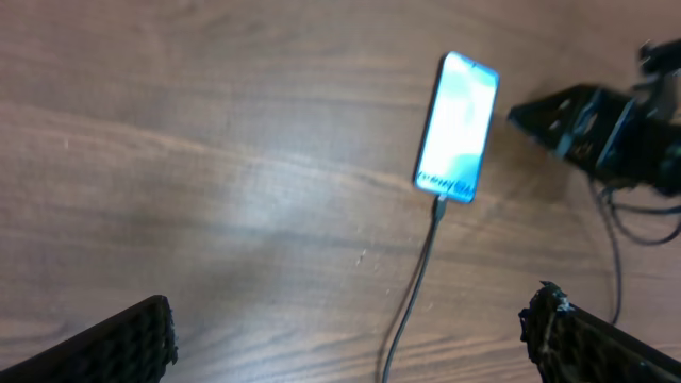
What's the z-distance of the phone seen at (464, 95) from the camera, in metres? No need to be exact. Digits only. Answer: 0.39
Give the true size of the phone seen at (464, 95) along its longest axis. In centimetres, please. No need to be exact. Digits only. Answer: 16
